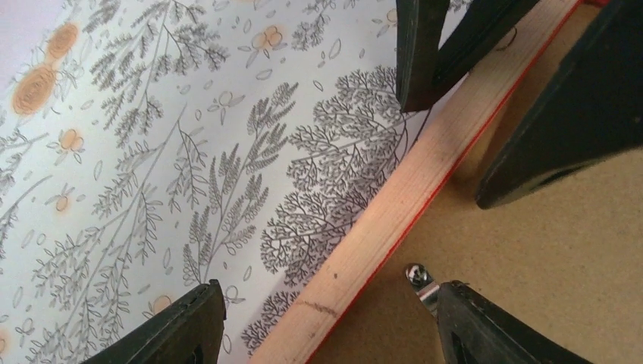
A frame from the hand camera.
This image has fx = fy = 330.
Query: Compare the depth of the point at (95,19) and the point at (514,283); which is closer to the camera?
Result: the point at (514,283)
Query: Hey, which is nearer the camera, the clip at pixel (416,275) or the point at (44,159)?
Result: the clip at pixel (416,275)
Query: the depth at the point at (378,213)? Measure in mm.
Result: approx. 111 millimetres
